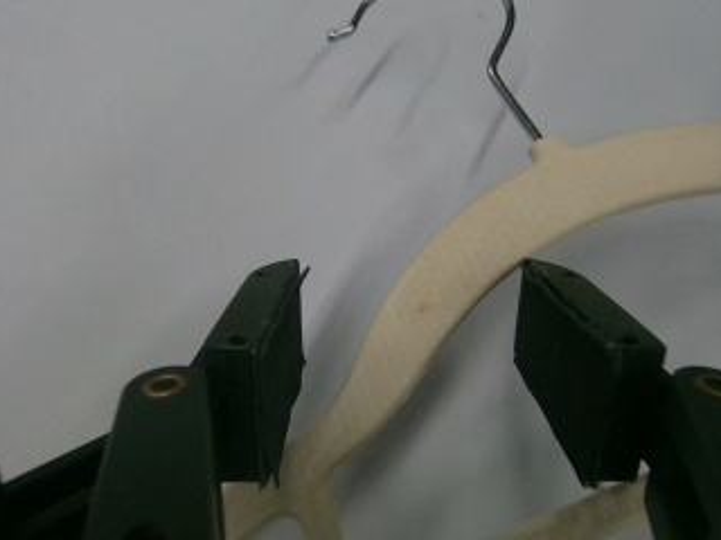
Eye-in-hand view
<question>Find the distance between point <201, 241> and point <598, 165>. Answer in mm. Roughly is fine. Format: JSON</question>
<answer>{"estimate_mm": 103}</answer>
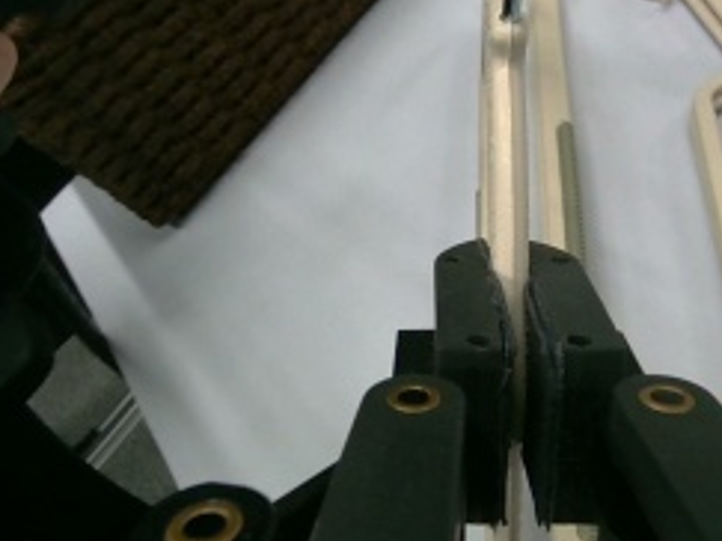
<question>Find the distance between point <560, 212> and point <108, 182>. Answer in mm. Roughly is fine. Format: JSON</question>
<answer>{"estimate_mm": 241}</answer>
